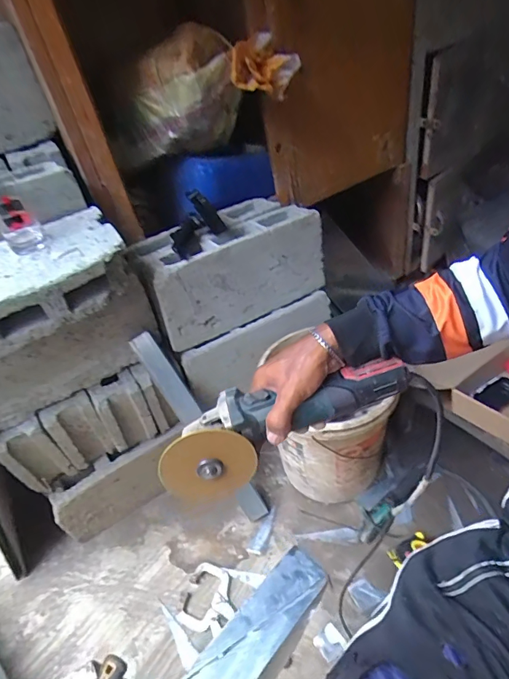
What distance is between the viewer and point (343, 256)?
63.26 inches

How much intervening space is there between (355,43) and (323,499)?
3.729ft

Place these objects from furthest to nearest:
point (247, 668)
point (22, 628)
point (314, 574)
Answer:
point (22, 628)
point (314, 574)
point (247, 668)

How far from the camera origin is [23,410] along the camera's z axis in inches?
32.15

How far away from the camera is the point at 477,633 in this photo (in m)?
0.355

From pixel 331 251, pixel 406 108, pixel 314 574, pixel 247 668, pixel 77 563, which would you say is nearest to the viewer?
pixel 247 668

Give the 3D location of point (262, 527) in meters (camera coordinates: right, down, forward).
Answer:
(0.020, 0.454, 0.994)

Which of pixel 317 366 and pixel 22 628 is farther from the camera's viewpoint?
pixel 22 628

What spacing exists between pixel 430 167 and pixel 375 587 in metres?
1.188

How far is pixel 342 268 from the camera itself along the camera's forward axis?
5.363 feet

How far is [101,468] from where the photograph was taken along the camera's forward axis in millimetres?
954

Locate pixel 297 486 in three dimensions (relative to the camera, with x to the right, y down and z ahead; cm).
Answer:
(10.8, 36.6, 102.4)

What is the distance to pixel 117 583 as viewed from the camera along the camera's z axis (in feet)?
3.081

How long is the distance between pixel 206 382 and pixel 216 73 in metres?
0.675

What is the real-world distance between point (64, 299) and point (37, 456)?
40.0cm

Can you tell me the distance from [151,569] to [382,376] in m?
0.797

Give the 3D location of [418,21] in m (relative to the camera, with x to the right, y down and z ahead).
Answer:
(0.437, -0.849, 1.097)

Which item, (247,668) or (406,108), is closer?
(247,668)

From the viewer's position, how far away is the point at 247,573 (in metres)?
0.911

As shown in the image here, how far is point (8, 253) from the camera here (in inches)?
27.66

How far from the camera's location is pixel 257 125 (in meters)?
1.058

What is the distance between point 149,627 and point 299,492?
436 mm
